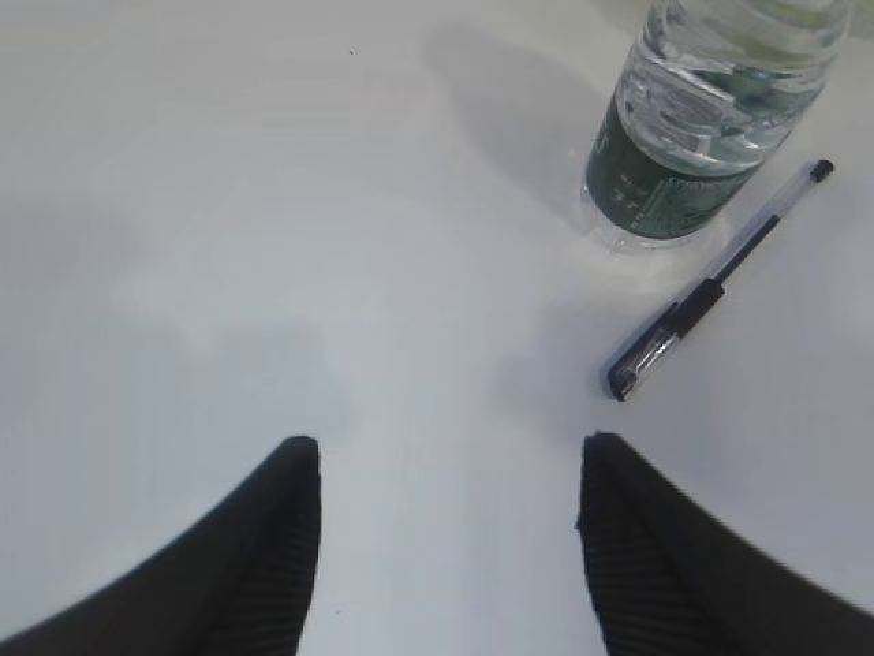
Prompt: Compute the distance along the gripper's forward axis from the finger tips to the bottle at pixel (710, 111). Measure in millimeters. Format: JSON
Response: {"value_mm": 109}

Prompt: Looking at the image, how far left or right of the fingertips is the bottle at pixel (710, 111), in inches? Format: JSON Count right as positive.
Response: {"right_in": 3.1}

